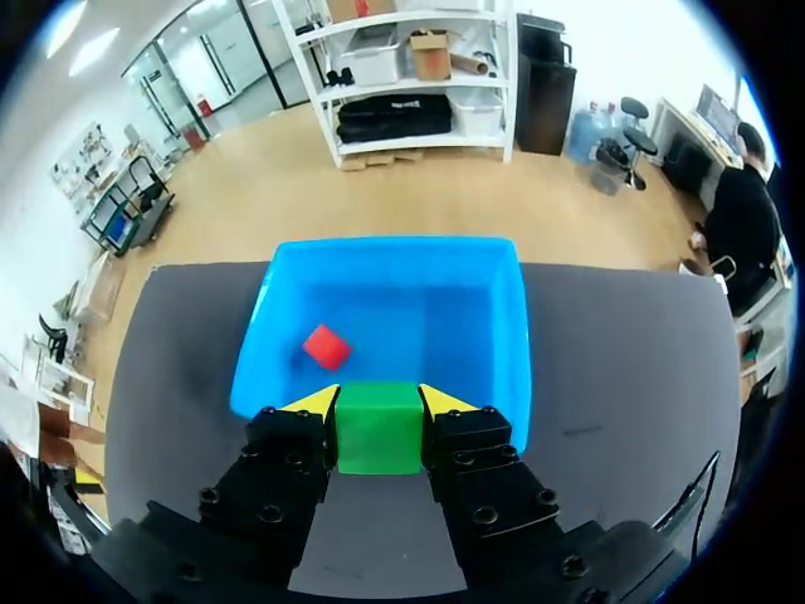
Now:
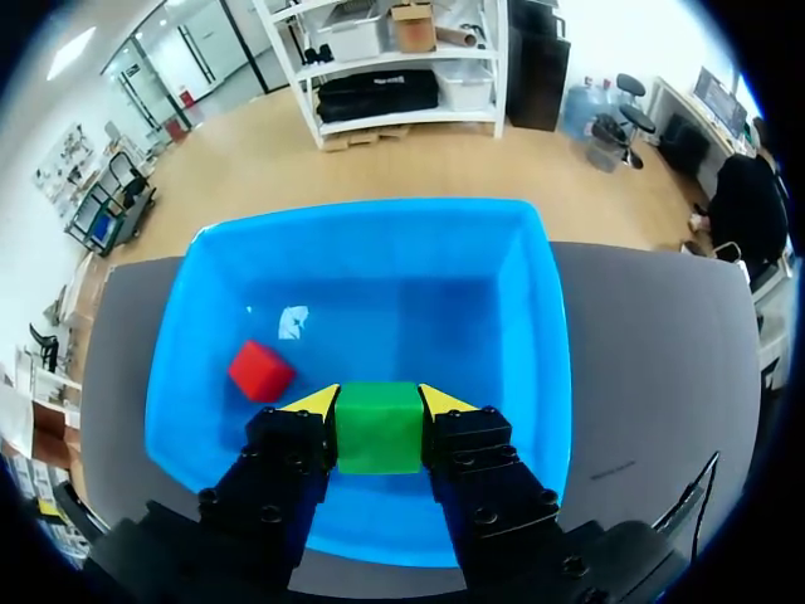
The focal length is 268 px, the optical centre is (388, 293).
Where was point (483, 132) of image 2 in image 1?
[493, 157]
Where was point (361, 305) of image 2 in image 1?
[398, 308]
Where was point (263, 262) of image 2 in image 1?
[329, 276]
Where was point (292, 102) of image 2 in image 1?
[312, 120]
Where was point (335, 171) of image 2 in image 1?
[353, 191]
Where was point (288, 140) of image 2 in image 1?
[307, 157]
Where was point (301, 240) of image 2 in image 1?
[362, 263]
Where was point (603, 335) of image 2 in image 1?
[568, 334]
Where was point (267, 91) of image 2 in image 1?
[286, 106]
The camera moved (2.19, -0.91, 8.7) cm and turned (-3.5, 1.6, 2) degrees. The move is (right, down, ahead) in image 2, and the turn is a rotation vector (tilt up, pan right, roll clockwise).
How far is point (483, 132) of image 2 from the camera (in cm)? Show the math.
Same point in image 1: (493, 157)
Lens distortion: too large to triangulate
Estimated depth ≈ 131.2 cm
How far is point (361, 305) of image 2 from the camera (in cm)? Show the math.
Same point in image 1: (398, 308)
Lens distortion: small
Without the rotation = (398, 308) rotated by (3.5, -1.6, -2) degrees = (391, 291)
Shift in x = 391 - 361 = 30 px
Pixels from centre = 391 - 388 = 3 px
Depth = (focal length · move right - pixels from centre · move ahead) / shift = (268 · 2.19 - 3 · 8.7) / 30 = (586.92 - 26.1) / 30 = 560.82 / 30 = 18.7 cm
